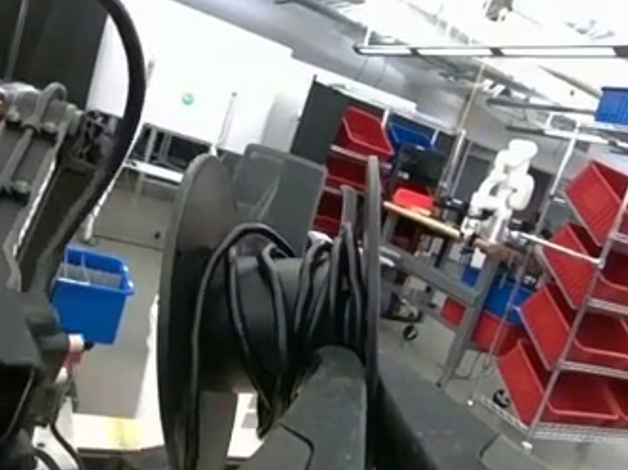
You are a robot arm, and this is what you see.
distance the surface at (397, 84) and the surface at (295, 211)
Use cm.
305.2 cm.
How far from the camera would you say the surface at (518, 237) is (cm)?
336.5 cm.
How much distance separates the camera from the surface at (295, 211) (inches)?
121.2 in.
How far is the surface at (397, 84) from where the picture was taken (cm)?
572.3 cm.
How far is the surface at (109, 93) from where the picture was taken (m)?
4.399 m.
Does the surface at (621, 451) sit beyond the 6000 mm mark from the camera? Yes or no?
No.
